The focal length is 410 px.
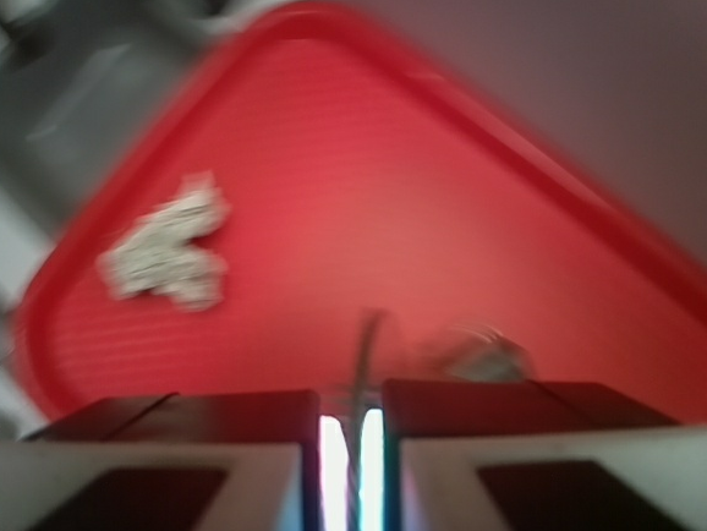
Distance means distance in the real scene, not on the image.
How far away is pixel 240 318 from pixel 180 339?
3.9 cm

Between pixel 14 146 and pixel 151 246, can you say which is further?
pixel 14 146

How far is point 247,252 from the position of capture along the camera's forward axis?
244 mm

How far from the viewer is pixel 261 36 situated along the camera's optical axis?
25.6 cm

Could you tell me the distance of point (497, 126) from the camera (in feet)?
0.831

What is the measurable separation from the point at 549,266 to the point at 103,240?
278 millimetres

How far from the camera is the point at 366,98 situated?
0.258 metres

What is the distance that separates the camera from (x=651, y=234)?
9.76 inches

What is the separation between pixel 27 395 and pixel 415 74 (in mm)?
314

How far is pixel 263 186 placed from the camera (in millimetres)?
249

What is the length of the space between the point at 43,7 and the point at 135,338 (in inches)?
10.24

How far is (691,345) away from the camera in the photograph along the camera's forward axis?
0.801ft

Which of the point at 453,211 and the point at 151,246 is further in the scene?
the point at 453,211

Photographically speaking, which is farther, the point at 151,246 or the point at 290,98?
the point at 290,98

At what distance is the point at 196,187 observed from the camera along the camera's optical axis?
0.806 feet

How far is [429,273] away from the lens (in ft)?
0.805

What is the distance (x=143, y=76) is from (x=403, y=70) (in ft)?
0.578

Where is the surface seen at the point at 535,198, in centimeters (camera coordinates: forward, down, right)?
(25.1, -4.1, 11.2)

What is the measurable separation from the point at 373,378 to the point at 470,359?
0.057 metres

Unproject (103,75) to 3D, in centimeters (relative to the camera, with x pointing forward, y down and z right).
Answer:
(26.7, -13.4, -17.6)

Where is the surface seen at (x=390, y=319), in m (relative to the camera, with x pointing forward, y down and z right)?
(0.242, 0.032, 0.022)
